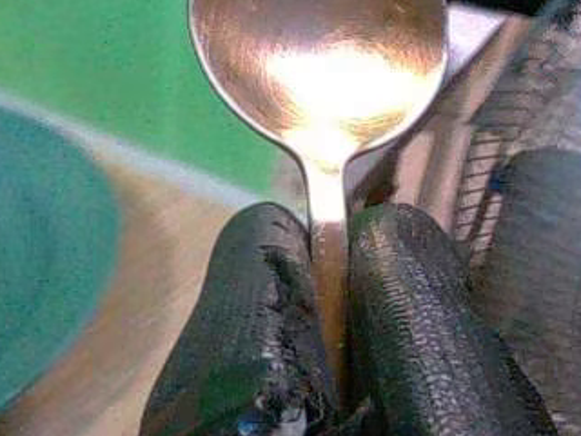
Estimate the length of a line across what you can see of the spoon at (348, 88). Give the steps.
Physical size ≈ 3.6 cm
Edge pixels: (254, 130), (447, 45)
Apparent size = √((447 - 254)² + (130 - 45)²) = 211 px
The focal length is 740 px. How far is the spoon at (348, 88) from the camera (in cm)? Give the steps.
Depth = focal length × physical size / apparent size = 740 × 3.6 / 211 = 12.6 cm
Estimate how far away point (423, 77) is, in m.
0.125
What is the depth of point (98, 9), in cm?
33.6
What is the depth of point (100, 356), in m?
0.246
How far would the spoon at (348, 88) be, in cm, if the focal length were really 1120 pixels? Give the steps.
Depth = focal length × physical size / apparent size = 1120 × 3.6 / 211 = 19.1 cm
